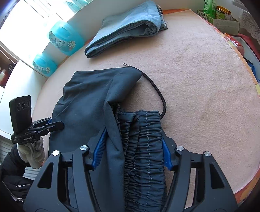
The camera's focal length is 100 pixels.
true distance the loose drawstring at <156, 88> to the gathered waistband at <146, 138>: 85 mm
nearer to lens (the gathered waistband at <146, 138> / the spot at <77, 44>): The gathered waistband at <146, 138>
farther object (the loose drawstring at <156, 88> | the spot at <171, 156>): The loose drawstring at <156, 88>
depth at the spot at <196, 118>: 113 mm
range to the spot at <91, 134>: 140 mm
